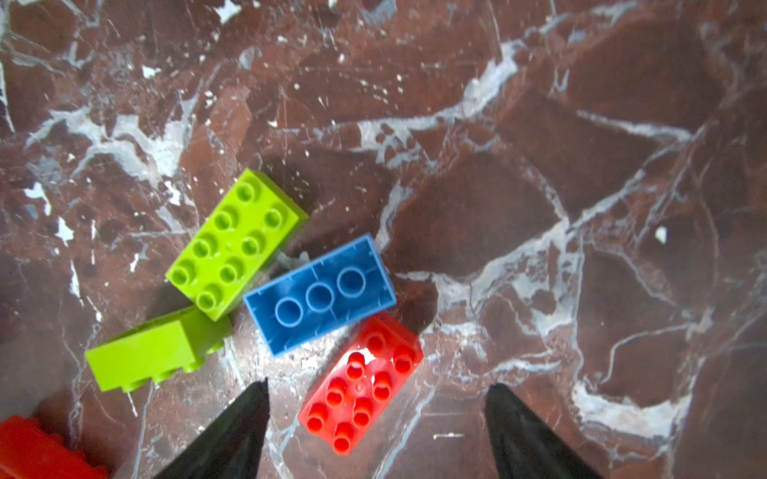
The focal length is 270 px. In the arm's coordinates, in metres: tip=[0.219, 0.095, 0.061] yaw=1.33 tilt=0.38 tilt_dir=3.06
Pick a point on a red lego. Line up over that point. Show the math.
Red lego: at (355, 391)
Spot straight below the gripper: (375, 348)
Gap right in the image ≈ -0.009 m
Gap up in the image ≈ -0.022 m
Image right, in the arm's axes = (cos(yaw), sin(yaw)) = (cos(1.33), sin(1.33)) = (0.238, 0.971)
Image up, in the arm's axes = (-sin(yaw), cos(yaw)) = (-0.971, 0.238)
Move = gap right × image right + gap up × image up = -0.009 × (0.238, 0.971) + (-0.022) × (-0.971, 0.238) = (0.019, -0.014) m
New position = tip + move = (0.219, 0.095) + (0.019, -0.014) = (0.238, 0.081) m
Distance to move = √(0.019² + (-0.014)²) = 0.024 m
Lined up before moving (within 0.02 m)? 0.024 ≥ 0.02, so no
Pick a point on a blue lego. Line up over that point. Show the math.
Blue lego: at (339, 288)
Spot straight below the gripper: (375, 348)
Gap right in the image ≈ -0.016 m
Gap up in the image ≈ 0.027 m
Image right, in the arm's axes = (cos(yaw), sin(yaw)) = (cos(1.33), sin(1.33)) = (0.238, 0.971)
Image up, in the arm's axes = (-sin(yaw), cos(yaw)) = (-0.971, 0.238)
Move = gap right × image right + gap up × image up = -0.016 × (0.238, 0.971) + 0.027 × (-0.971, 0.238) = (-0.030, -0.009) m
New position = tip + move = (0.219, 0.095) + (-0.030, -0.009) = (0.189, 0.086) m
Distance to move = √((-0.030)² + (-0.009)²) = 0.031 m
Lined up before moving (within 0.02 m)? 0.031 ≥ 0.02, so no
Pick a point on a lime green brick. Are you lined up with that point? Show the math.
Lime green brick: at (254, 220)
Spot straight below the gripper: (375, 348)
Gap right in the image ≈ -0.056 m
Gap up in the image ≈ 0.056 m
Image right, in the arm's axes = (cos(yaw), sin(yaw)) = (cos(1.33), sin(1.33)) = (0.238, 0.971)
Image up, in the arm's axes = (-sin(yaw), cos(yaw)) = (-0.971, 0.238)
Move = gap right × image right + gap up × image up = -0.056 × (0.238, 0.971) + 0.056 × (-0.971, 0.238) = (-0.068, -0.041) m
New position = tip + move = (0.219, 0.095) + (-0.068, -0.041) = (0.151, 0.054) m
Distance to move = √((-0.068)² + (-0.041)²) = 0.079 m
Lined up (within 0.02 m)? 0.079 ≥ 0.02, so no
